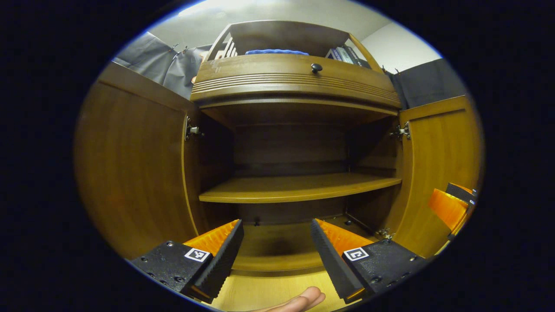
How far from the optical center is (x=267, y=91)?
0.236 meters

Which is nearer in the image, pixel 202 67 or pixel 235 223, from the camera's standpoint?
pixel 235 223

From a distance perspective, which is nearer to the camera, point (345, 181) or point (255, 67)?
point (255, 67)

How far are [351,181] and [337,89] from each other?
289 millimetres

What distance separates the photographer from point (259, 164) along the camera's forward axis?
22.76 inches

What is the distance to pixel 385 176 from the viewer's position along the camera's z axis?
1.147ft

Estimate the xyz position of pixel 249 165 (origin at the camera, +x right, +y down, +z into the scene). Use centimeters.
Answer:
(-11.7, 3.5, 57.6)

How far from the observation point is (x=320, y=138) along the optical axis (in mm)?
592

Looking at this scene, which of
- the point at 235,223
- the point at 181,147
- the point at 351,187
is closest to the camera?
the point at 235,223

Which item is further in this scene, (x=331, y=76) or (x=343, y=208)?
(x=343, y=208)

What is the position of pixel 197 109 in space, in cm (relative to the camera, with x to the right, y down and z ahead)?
(-16.8, -11.7, 24.5)

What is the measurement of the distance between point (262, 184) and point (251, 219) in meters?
0.347

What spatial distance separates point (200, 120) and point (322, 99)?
266mm

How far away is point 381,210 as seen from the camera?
1.162 ft

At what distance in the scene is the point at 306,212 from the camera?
24.37 inches

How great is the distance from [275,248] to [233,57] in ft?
2.223

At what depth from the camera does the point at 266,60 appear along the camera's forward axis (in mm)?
242

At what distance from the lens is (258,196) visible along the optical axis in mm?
254

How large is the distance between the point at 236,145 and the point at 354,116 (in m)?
0.467

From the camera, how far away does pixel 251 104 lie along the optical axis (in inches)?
10.06

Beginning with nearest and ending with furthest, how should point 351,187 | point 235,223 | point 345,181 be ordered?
point 235,223, point 351,187, point 345,181

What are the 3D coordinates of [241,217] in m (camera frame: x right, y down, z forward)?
(-0.173, 0.328, 0.605)

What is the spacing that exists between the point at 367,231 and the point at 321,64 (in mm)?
682
